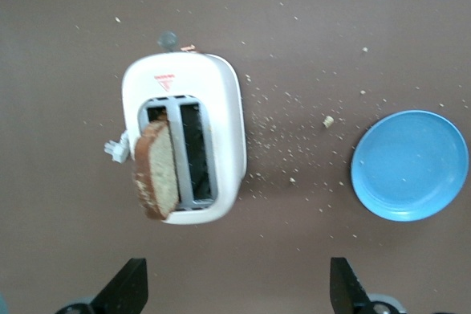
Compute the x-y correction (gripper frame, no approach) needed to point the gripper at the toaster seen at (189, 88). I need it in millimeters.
73 millimeters left / 112 millimeters up
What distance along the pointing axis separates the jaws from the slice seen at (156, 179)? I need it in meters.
0.17 meters
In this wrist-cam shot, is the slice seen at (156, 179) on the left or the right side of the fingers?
Left
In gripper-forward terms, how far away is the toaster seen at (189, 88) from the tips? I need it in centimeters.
22 centimeters
